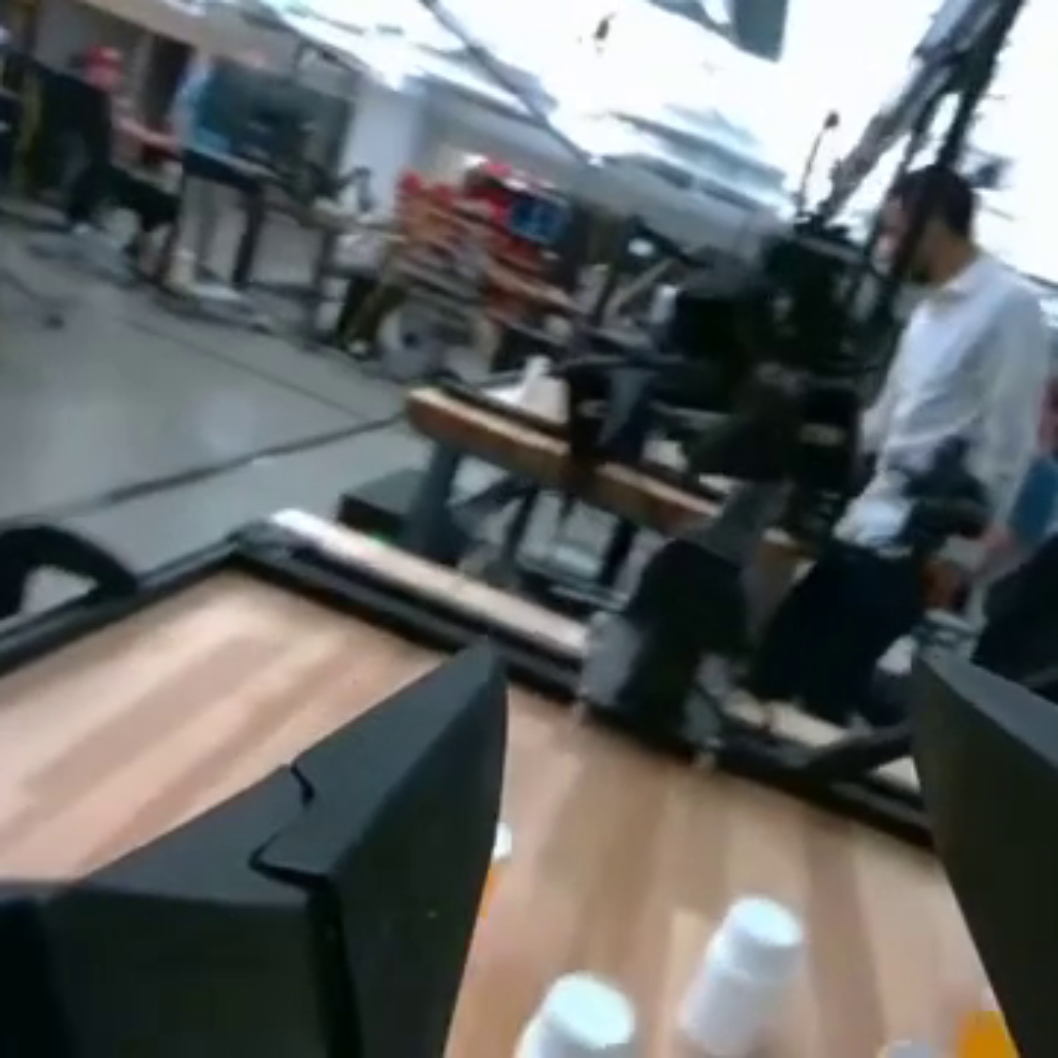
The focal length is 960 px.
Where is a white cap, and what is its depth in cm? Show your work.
Location: (574, 997)
Edge pixels: (536, 1015), (633, 1015)
Apparent size = 633 - 536 = 97 px
Actual size: about 3.8 cm
Distance = focal length * actual size / apparent size = 960 * 3.8 / 97 = 37.6 cm
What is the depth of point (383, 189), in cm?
487.3
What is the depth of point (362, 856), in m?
0.064
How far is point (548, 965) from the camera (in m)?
0.492
